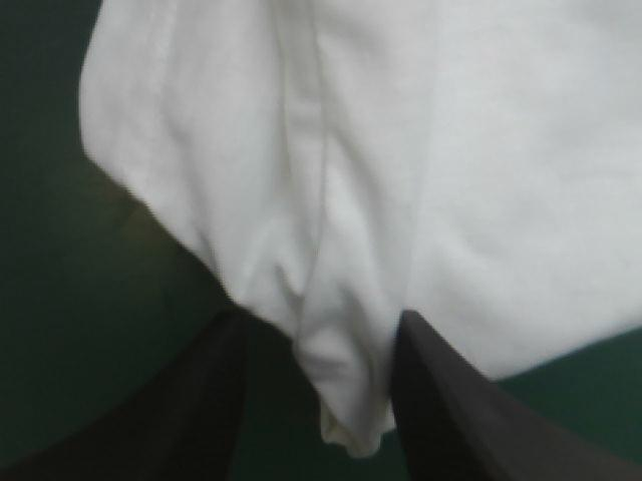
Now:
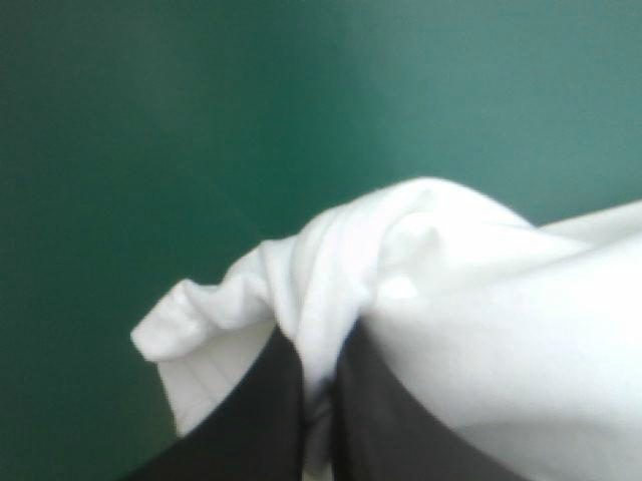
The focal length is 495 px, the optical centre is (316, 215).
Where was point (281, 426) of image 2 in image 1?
on the gripper
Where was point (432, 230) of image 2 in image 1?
out of view
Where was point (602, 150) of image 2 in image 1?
out of view
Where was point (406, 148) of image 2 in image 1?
out of view
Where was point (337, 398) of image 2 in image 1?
on the gripper
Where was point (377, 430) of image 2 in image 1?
on the gripper
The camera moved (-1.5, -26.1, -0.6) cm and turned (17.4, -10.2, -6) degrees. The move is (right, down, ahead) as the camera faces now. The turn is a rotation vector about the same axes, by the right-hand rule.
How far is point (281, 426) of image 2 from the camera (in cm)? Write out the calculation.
In image 1: it moves with the camera, so can't triangulate
Estimated depth ≈ 7.1 cm
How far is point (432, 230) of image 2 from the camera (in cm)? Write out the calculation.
In image 1: out of view, so can't triangulate
Estimated depth ≈ 11.6 cm
